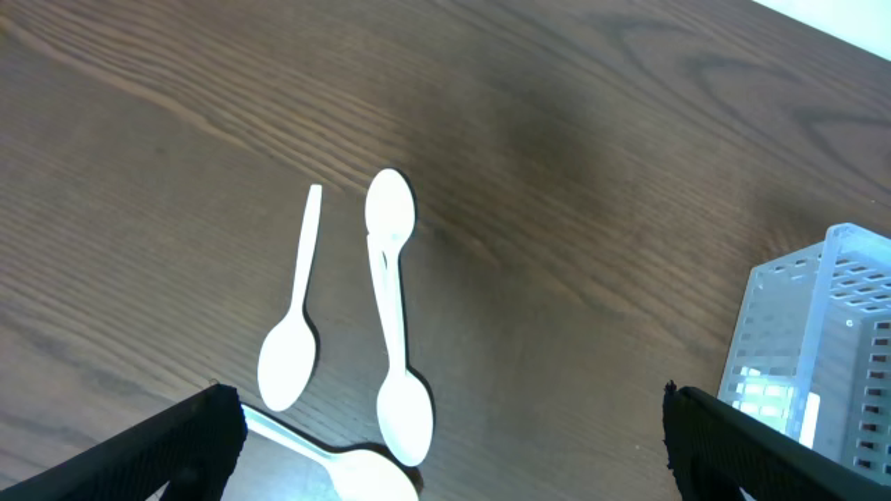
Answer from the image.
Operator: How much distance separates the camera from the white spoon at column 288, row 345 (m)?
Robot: Roughly 0.326 m.
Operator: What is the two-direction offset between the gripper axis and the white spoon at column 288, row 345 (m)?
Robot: Left: 0.115 m, down: 0.132 m.
